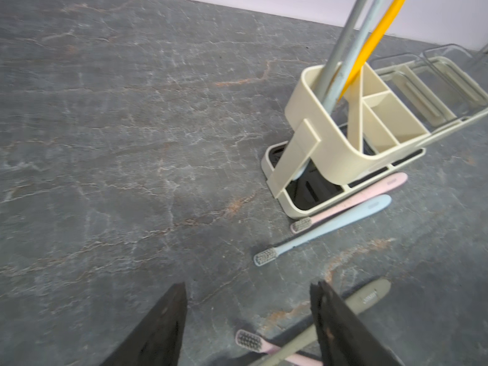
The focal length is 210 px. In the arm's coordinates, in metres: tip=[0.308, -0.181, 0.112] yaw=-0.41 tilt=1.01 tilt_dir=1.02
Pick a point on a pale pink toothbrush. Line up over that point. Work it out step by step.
Pale pink toothbrush: pixel (252, 341)
Going straight down, the gripper lands at: (220, 301)
Gap right in the image ~ 0.027 m
Gap up in the image ~ -0.027 m
Image right, in the arm's axes = (cos(yaw), sin(yaw)) = (cos(-0.41), sin(-0.41)) = (0.917, -0.399)
Image up, in the arm's axes = (-sin(yaw), cos(yaw)) = (0.399, 0.917)
Move = gap right * image right + gap up * image up = 0.027 * (0.917, -0.399) + (-0.027) * (0.399, 0.917) = (0.014, -0.036) m
Goal = tip + move = (0.308, -0.181) + (0.014, -0.036) = (0.322, -0.217) m
Length of the move = sqrt(0.014**2 + (-0.036)**2) = 0.039 m
Lined up already (within 0.02 m)? 0.039 >= 0.02, so no
